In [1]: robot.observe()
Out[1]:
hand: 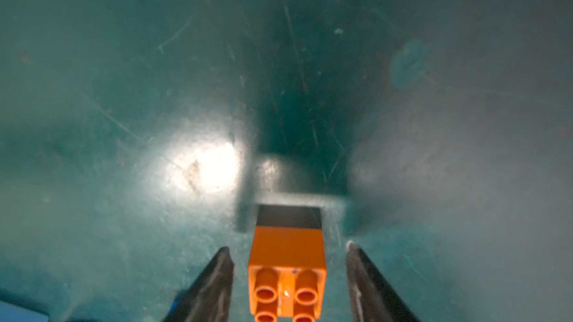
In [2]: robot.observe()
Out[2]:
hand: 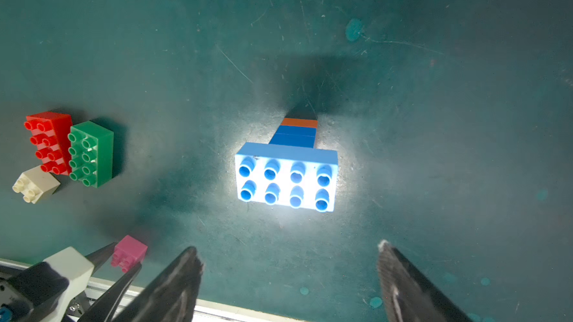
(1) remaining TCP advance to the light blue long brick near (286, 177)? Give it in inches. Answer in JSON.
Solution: {"answer_in": 1.8}
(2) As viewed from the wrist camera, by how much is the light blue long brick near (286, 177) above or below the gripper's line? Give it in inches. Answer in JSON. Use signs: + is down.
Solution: {"down_in": -0.4}
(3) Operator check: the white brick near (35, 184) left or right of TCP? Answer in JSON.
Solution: {"answer": "left"}
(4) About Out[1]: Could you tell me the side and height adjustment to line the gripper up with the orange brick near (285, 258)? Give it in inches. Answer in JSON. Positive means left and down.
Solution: {"left_in": -0.1, "down_in": -0.3}
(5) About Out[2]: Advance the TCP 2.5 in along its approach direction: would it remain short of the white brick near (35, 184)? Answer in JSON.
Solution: {"answer": true}
